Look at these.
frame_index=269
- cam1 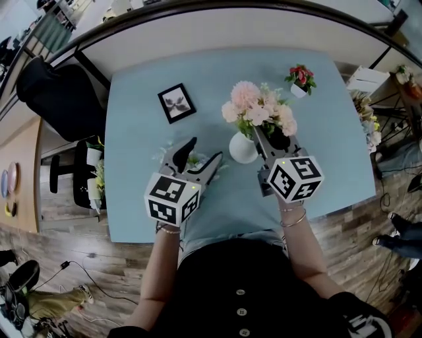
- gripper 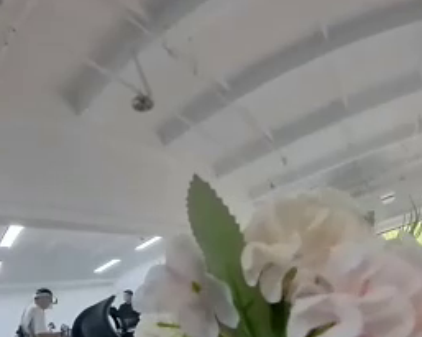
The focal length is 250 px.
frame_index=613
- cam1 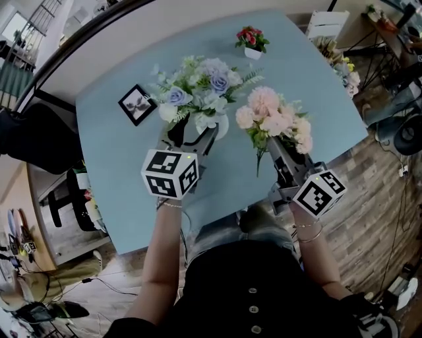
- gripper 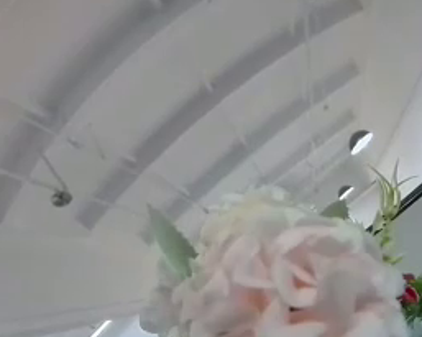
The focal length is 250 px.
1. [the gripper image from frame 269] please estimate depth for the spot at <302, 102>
Around 407 cm.
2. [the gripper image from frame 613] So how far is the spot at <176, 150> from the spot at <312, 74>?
Around 266 cm.
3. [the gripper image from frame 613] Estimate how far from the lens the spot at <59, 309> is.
Around 258 cm.
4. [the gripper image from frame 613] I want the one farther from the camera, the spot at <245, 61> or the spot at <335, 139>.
The spot at <335, 139>.
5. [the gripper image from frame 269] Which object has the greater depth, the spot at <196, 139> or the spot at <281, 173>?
The spot at <281, 173>.
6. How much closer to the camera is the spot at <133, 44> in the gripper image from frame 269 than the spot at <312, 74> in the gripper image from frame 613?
164 cm.
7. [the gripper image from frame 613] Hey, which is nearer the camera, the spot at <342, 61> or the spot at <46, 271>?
The spot at <46, 271>.
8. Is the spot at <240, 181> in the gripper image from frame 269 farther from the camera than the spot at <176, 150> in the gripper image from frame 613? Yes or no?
Yes.
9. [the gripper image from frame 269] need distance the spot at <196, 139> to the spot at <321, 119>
Around 218 cm.
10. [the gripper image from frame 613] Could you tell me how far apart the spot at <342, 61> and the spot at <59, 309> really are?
Around 584 cm.
